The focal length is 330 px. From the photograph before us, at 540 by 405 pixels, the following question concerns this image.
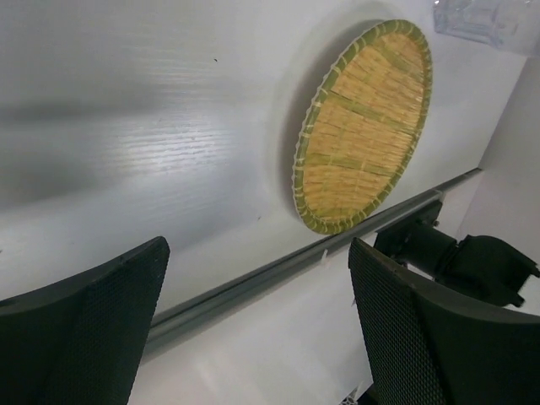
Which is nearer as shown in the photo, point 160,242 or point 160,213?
point 160,242

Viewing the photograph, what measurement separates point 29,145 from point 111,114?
3.5 cm

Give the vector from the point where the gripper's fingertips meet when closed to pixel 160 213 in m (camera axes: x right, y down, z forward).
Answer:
(-0.058, -0.012, 0.044)

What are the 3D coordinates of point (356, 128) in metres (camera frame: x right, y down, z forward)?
(0.072, -0.064, 0.277)

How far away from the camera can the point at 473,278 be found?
39.4 cm

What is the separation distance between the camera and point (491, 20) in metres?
0.265

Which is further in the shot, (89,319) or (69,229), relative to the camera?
(69,229)

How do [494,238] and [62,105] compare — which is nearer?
[62,105]

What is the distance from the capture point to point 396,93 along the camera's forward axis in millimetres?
288

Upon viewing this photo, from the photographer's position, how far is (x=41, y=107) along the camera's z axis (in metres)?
0.132

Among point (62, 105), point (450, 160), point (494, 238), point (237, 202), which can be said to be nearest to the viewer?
point (62, 105)

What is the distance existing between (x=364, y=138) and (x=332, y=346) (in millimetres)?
339

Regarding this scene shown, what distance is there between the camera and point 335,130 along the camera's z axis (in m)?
0.254

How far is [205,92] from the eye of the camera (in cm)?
17.8

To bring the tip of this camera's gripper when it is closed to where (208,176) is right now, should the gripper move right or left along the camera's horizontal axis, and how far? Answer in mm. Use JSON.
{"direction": "left", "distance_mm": 32}

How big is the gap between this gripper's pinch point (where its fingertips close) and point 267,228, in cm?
11.9

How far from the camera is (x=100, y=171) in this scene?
0.159m

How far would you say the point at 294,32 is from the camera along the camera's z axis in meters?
0.200

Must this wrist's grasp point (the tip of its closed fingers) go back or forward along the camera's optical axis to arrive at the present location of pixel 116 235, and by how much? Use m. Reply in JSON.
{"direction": "forward", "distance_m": 0.031}

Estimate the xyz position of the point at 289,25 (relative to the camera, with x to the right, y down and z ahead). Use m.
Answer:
(0.012, -0.107, 0.196)

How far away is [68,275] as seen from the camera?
0.563ft

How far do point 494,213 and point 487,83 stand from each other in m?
0.308

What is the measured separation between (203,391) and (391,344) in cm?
26.1

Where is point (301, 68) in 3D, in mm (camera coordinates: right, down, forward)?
(21, -90, 217)

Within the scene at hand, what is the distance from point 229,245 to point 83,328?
166 millimetres

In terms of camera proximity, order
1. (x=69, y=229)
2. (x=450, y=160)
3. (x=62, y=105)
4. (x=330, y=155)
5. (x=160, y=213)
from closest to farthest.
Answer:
(x=62, y=105) < (x=69, y=229) < (x=160, y=213) < (x=330, y=155) < (x=450, y=160)

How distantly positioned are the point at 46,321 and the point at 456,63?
435 mm
